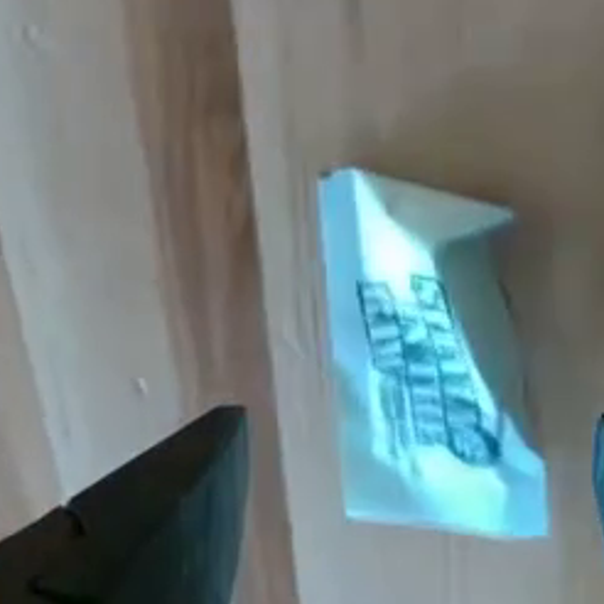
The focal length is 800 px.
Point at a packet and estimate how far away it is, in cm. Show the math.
Position in the image: (440, 465)
Endpoints: (332, 362), (513, 347)
Apparent size = √((513 − 332)² + (362 − 347)²) = 182 px
Physical size ≈ 2.7 cm
Depth = focal length × physical size ÷ apparent size = 800 × 2.7 ÷ 182 = 11.9 cm
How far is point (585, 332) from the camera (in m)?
0.120
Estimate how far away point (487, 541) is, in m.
0.138
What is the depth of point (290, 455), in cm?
13.7
